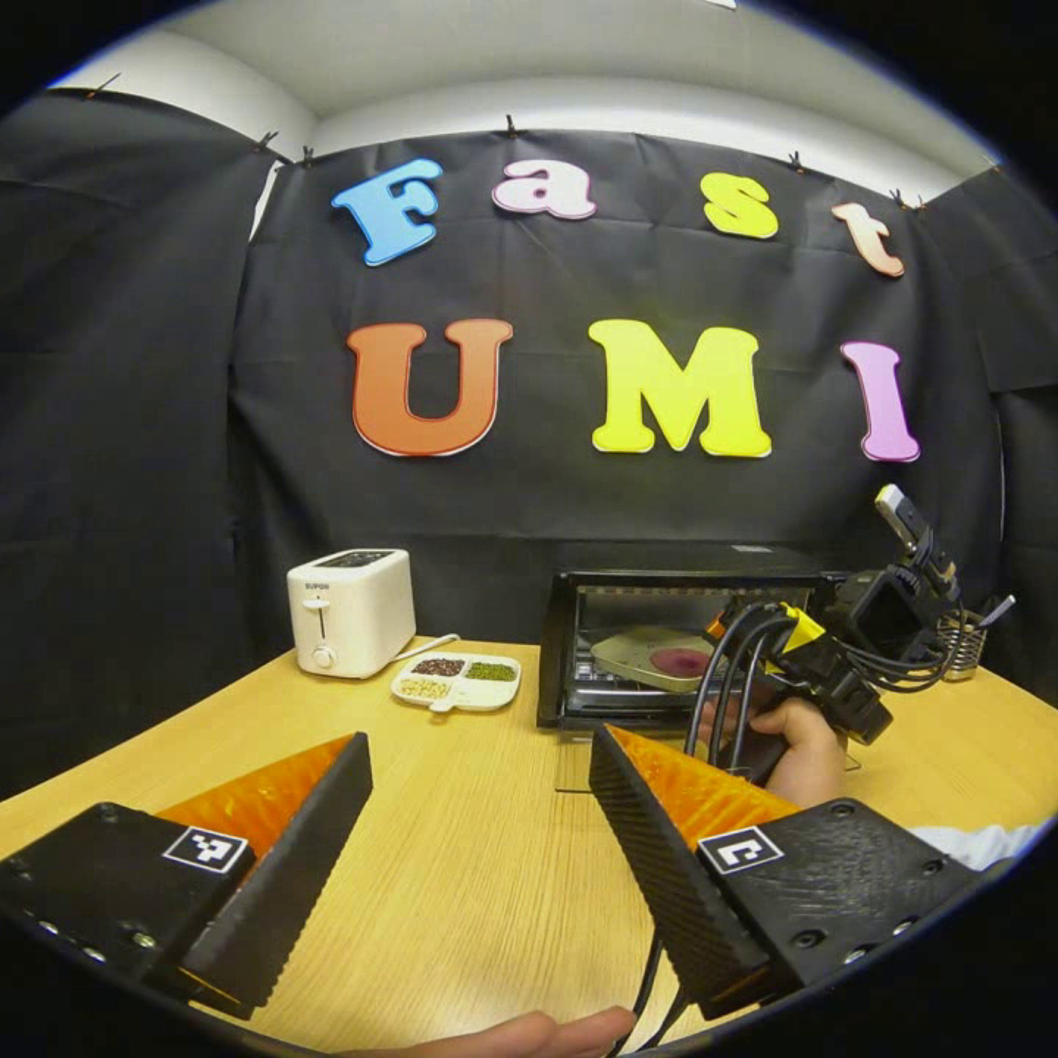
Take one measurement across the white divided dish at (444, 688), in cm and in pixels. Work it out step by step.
Physical size ~ 15.7 cm
Opposite edges: (391, 681), (519, 681)
Apparent size = 519 - 391 = 128 px
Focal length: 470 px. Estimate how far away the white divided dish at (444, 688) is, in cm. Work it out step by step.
Depth = focal length * physical size / apparent size = 470 * 15.7 / 128 = 57.6 cm
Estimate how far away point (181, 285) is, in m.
0.585
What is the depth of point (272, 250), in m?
0.751
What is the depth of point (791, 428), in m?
0.724
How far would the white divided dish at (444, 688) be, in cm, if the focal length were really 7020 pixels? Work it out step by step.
Depth = focal length * physical size / apparent size = 7020 * 15.7 / 128 = 861.0 cm
